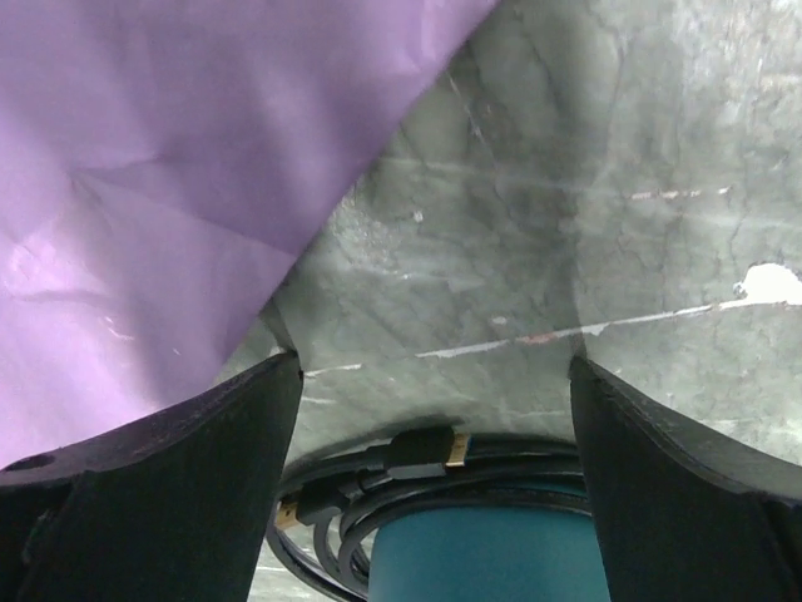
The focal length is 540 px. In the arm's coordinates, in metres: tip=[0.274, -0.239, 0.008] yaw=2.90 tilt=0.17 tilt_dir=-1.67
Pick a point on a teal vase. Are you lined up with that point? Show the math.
Teal vase: pixel (490, 558)
Going straight down, the gripper lands at: (434, 364)
Offset right in the picture: about 0.018 m
Offset up in the picture: about -0.052 m
Picture right, in the arm's axes = (cos(yaw), sin(yaw)) = (cos(2.90), sin(2.90)) = (-0.971, 0.239)
Picture up, in the arm's axes = (-sin(yaw), cos(yaw)) = (-0.239, -0.971)
Move = offset right * picture right + offset up * picture up = 0.018 * (-0.971, 0.239) + (-0.052) * (-0.239, -0.971) = (-0.005, 0.055) m
Goal = tip + move = (0.274, -0.239) + (-0.005, 0.055) = (0.269, -0.184) m
Length of the move = sqrt((-0.005)^2 + 0.055^2) = 0.055 m
Lined up (within 0.02 m)? 0.055 >= 0.02, so no
